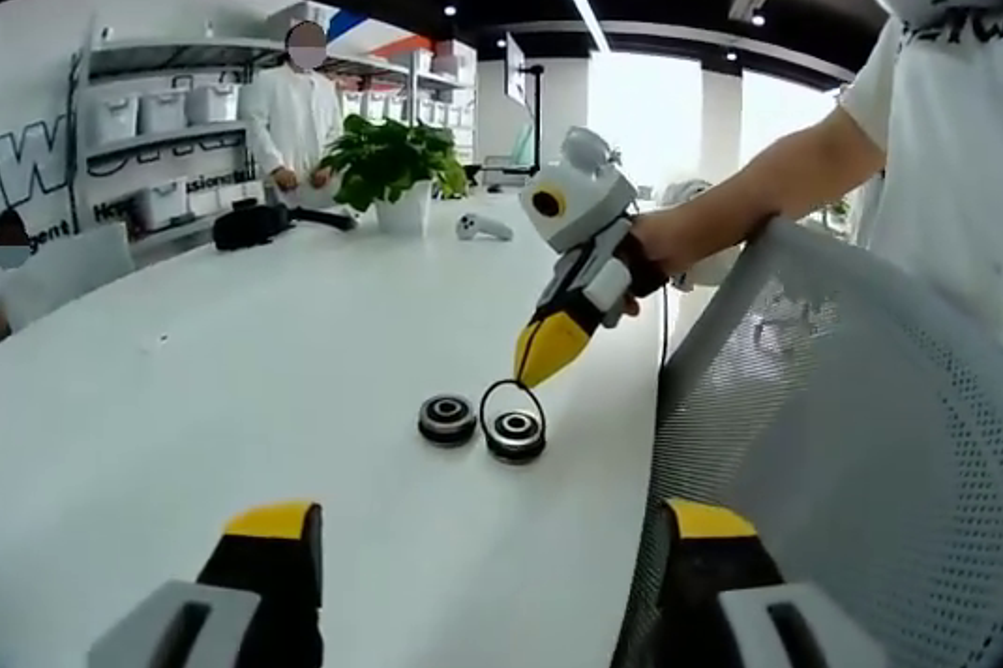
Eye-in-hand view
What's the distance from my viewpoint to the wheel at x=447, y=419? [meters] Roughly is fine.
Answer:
roughly 0.28 meters
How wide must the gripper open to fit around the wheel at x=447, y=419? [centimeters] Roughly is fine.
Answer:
roughly 4 centimeters
